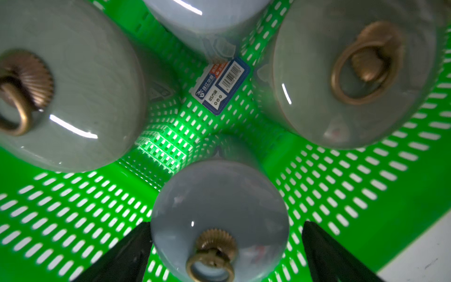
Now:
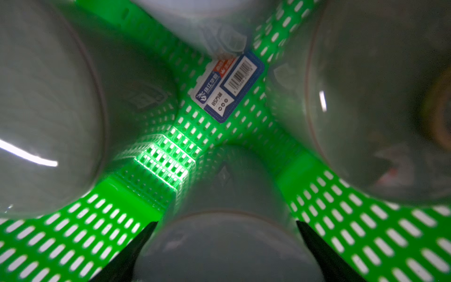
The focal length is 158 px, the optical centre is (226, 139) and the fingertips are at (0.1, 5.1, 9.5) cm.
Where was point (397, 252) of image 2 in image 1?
[347, 195]
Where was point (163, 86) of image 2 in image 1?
[169, 84]
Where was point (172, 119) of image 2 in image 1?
[176, 113]
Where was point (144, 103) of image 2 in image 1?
[152, 96]
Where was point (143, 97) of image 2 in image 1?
[151, 92]
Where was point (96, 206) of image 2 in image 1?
[102, 185]
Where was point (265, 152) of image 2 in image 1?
[253, 140]
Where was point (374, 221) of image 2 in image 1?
[334, 179]
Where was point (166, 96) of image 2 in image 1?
[172, 93]
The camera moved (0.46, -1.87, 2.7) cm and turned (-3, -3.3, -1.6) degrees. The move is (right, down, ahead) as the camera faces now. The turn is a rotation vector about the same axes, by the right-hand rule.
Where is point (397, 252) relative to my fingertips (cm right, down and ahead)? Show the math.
In image 1: (347, 195)
Lens distortion: small
With the camera's turn undone = (347, 195) rotated by (3, 3.3, 1.6) degrees = (358, 192)
Parallax in y = 192 - 252 = -60 px
Pixels from centre = 192 - 139 = 53 px
Depth = (focal length · move down - pixels from centre · move ahead) / parallax = (158 · (-1.87) - 53 · 2.7) / (-60) = (-295.46 - 143.1) / (-60) = -438.56 / (-60) = 7.3 cm
Right of the camera ≈ 7.9 cm
Down from the camera ≈ 4.9 cm
From the fingertips = (right, down, depth) - fingertips = (7.9, 4.9, 7.3) - (0.1, 5.1, 9.5) = (7.8, -0.2, -2.2) cm
Between the fingers? no
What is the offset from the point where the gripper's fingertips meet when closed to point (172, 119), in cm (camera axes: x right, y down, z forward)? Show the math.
In image 1: (176, 113)
Lens distortion: small
With the camera's turn undone = (176, 113) rotated by (3, 3.3, 1.6) degrees = (186, 104)
Parallax in y = 104 - 119 = -15 px
Pixels from centre = 104 - 139 = -35 px
Depth = (focal length · move down - pixels from centre · move ahead) / parallax = (158 · (-1.87) - (-35) · 2.7) / (-15) = (-295.46 - (-94.5)) / (-15) = -200.96 / (-15) = 13.4 cm
Right of the camera = (x - centre x) · depth / focal length = (172 - 226) · 13.4 / 158 = -4.6 cm
Down from the camera = (y - centre y) · depth / focal length = (119 - 139) · 13.4 / 158 = -1.7 cm
From the fingertips = (right, down, depth) - fingertips = (-4.6, -1.7, 13.4) - (0.1, 5.1, 9.5) = (-4.7, -6.8, 3.9) cm
Between the fingers? no
